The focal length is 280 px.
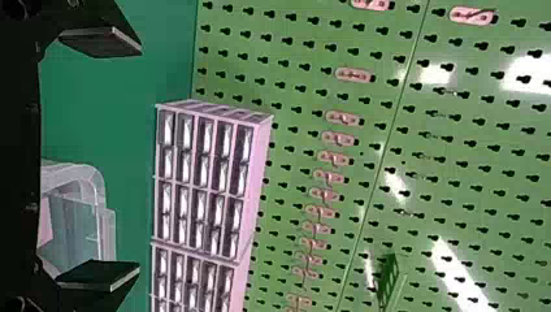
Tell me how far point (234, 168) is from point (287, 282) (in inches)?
17.03

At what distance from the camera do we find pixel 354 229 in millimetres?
733

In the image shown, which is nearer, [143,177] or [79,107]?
[79,107]

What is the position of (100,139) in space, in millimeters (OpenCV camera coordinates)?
(-281, -30, 450)

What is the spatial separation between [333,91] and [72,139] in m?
0.509

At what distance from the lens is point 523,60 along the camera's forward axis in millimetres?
560

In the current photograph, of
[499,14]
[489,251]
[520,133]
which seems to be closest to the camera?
[499,14]

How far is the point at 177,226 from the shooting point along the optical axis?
2.147 ft

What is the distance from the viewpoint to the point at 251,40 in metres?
0.649

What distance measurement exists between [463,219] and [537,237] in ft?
0.541

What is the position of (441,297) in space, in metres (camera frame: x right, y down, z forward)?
(0.444, 0.371, 0.742)

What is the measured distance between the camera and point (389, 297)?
69.3cm

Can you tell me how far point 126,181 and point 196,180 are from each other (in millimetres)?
137

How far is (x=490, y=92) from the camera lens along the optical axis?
58.6cm

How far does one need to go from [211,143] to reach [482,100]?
0.582 meters

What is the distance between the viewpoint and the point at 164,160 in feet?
2.003

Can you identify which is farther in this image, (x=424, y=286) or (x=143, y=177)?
(x=424, y=286)

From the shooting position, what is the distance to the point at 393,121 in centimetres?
64.1

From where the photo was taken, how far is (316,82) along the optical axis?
64.8cm

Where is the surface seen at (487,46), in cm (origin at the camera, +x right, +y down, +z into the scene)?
(43.3, -22.7, 56.4)

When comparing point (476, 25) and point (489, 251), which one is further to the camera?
point (489, 251)

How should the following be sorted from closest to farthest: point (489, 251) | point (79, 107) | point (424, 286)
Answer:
point (79, 107) < point (489, 251) < point (424, 286)

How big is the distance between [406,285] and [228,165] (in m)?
0.584
